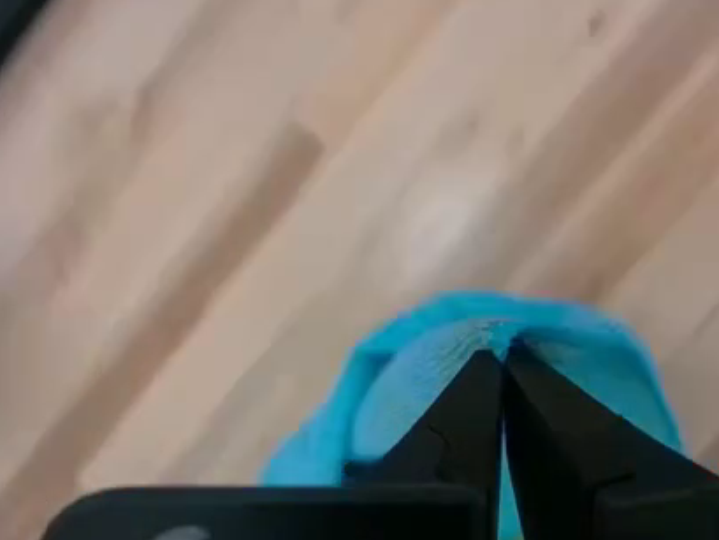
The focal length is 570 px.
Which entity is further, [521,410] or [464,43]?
[464,43]

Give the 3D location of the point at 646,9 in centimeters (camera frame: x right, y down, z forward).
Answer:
(15.3, -14.0, 28.5)

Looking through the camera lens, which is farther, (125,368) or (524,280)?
(125,368)

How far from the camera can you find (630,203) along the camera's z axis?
0.932 ft

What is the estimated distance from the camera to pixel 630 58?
0.942ft

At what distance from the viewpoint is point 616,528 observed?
1.92 inches

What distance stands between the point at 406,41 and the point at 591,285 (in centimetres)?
17.5

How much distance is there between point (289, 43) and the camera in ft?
1.165

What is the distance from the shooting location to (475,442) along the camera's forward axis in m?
0.067

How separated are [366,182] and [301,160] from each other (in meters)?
0.043

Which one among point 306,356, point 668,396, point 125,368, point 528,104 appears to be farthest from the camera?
point 125,368

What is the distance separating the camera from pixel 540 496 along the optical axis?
7.4cm

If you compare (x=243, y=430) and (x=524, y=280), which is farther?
(x=243, y=430)

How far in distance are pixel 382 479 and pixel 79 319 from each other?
15.06 inches

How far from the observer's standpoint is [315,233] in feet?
1.129

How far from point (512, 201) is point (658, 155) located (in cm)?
8.0

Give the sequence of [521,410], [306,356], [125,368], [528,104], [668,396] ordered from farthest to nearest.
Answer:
[125,368] → [306,356] → [528,104] → [668,396] → [521,410]

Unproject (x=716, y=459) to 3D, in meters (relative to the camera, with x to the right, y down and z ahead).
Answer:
(0.181, 0.097, 0.264)

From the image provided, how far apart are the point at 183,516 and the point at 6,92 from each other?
46.8 centimetres

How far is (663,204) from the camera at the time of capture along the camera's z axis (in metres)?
0.278

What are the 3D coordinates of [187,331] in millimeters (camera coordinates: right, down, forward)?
(-104, 38, 370)

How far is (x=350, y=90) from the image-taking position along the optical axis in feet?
1.117

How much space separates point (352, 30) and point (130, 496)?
0.342 m
